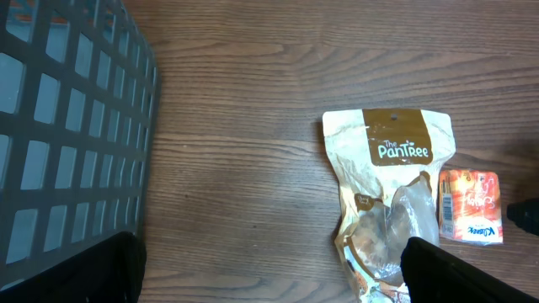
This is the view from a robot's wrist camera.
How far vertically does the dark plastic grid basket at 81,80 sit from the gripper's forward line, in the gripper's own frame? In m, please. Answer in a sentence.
You need 0.037 meters up.
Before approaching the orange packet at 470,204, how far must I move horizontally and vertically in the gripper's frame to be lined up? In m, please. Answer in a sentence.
The in-plane displacement from the gripper axis to the orange packet at 470,204 amounts to 0.214 meters to the right and 0.106 meters down.
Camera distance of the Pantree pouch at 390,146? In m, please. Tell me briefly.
Maybe 0.281 meters.
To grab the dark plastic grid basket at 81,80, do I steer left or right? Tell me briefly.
Easy: left.
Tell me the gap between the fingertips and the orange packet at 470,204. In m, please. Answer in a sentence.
It's 0.290 meters.
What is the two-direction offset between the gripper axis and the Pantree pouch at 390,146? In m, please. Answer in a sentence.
Move 0.124 meters to the right and 0.046 meters down.
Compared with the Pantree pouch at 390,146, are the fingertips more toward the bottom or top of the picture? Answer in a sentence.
The fingertips are closer to the bottom edge than the Pantree pouch at 390,146.
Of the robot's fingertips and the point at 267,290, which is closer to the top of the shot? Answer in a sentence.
The robot's fingertips are nearer the top of the shot than the point at 267,290.
